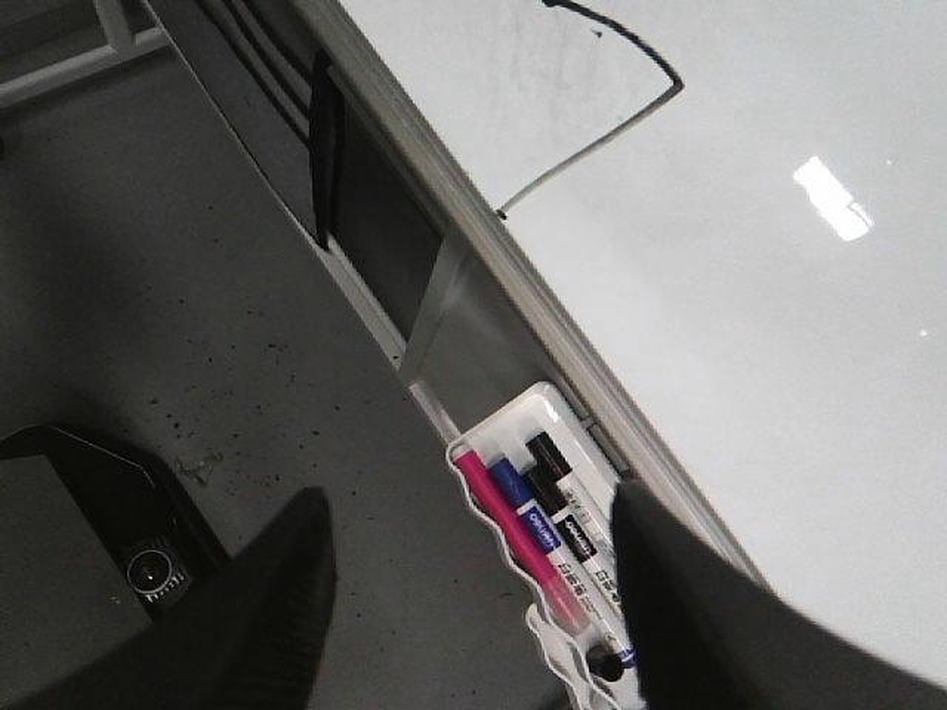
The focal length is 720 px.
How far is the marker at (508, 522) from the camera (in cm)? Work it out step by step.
Physical size ≈ 13.4 cm
Edges: (457, 445), (581, 631)
Apparent size = √((581 - 457)² + (631 - 445)²) = 224 px
Depth = focal length · physical size / apparent size = 720 · 13.4 / 224 = 43.1 cm
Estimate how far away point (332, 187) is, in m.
0.637
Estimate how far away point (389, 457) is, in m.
1.121
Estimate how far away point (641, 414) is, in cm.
31.6
